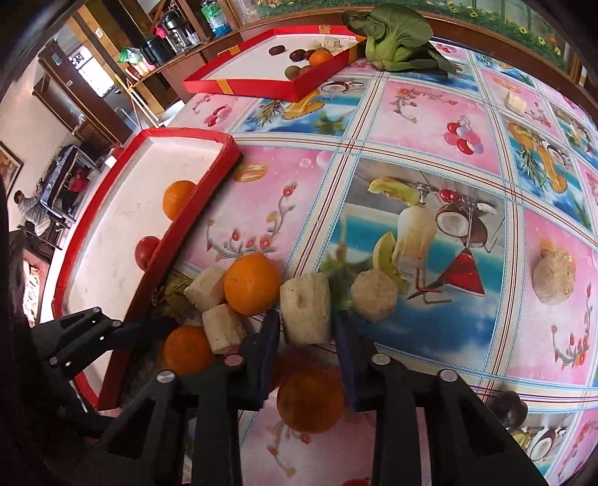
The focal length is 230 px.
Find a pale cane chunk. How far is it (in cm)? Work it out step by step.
Position in the image: (305, 312)
Opposite edges: (303, 274), (307, 345)
Size in the image = √((307 − 303)² + (345 − 274)²) = 71 px
True size ≈ 3.6 cm
Depth = focal length × true size / size in the image = 230 × 3.6 / 71 = 11.7 cm
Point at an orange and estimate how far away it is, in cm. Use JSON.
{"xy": [311, 400], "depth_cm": 9.2}
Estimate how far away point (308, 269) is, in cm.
14.7
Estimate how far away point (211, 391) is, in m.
0.060
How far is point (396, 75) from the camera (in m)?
0.208
